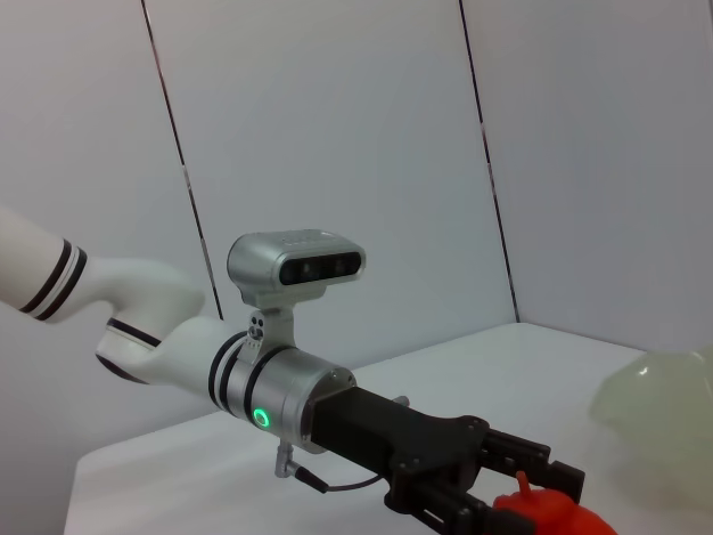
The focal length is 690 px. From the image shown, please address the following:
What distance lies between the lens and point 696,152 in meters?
0.620

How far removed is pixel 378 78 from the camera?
899 mm

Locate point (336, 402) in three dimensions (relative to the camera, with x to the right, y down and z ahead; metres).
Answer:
(-0.012, 0.084, 0.429)

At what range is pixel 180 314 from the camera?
1.753ft

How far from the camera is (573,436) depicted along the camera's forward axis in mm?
581

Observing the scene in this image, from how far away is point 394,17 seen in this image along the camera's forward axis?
35.31 inches

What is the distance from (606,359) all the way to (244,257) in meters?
0.479

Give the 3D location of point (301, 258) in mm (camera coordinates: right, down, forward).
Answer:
(-34, -6, 427)

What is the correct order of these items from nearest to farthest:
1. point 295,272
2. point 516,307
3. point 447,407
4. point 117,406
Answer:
point 295,272 < point 447,407 < point 117,406 < point 516,307

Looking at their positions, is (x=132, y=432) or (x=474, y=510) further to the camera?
(x=132, y=432)

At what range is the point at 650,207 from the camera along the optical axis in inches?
27.19

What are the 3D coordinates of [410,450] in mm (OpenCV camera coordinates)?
(30, 100, 378)

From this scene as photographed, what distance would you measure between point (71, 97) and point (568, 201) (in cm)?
58.6

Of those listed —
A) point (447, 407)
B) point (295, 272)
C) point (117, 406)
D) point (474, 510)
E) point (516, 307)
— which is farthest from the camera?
point (516, 307)

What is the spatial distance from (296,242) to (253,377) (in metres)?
0.096

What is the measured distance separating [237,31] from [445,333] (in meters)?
0.480

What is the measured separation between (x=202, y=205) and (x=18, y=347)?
0.263 metres

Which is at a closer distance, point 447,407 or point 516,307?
point 447,407

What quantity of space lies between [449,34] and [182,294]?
567mm

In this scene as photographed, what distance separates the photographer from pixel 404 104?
2.996ft

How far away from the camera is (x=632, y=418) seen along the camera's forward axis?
0.505 m

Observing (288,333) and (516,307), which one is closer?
(288,333)

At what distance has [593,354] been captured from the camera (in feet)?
2.560
